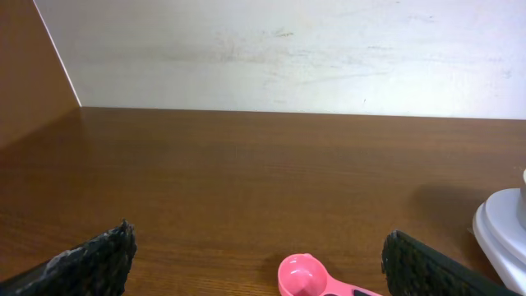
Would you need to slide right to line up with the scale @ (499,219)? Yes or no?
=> yes
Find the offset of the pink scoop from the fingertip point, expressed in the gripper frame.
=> 4.1 cm right; 15.2 cm down; 10.2 cm forward
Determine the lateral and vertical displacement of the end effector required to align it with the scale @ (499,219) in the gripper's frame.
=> 24.7 cm right; 11.5 cm down
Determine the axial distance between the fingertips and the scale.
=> roughly 14.5 cm
